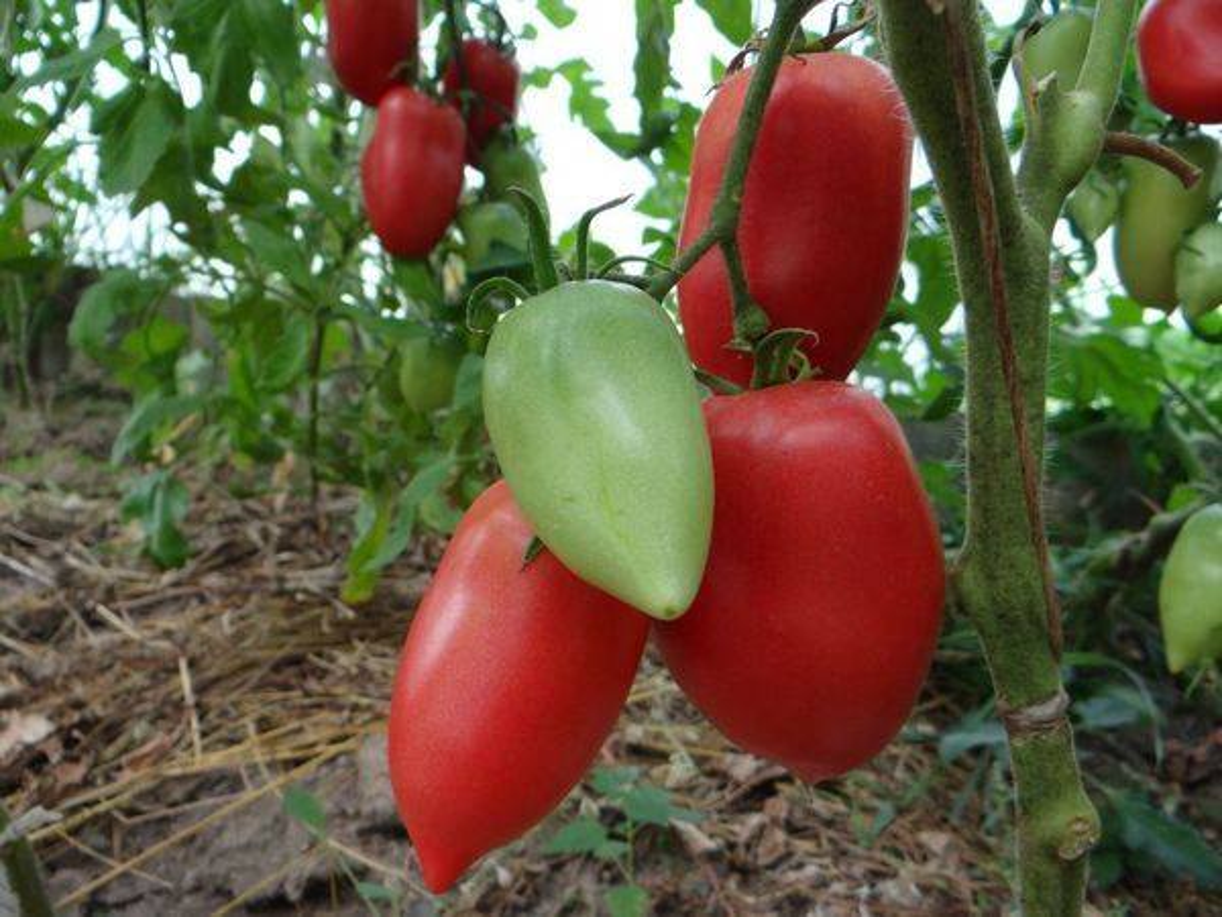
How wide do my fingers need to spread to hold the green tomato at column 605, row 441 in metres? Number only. 0.043
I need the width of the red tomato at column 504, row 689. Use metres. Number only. 0.053
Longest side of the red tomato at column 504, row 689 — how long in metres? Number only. 0.098
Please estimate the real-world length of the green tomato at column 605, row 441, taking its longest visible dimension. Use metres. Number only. 0.074
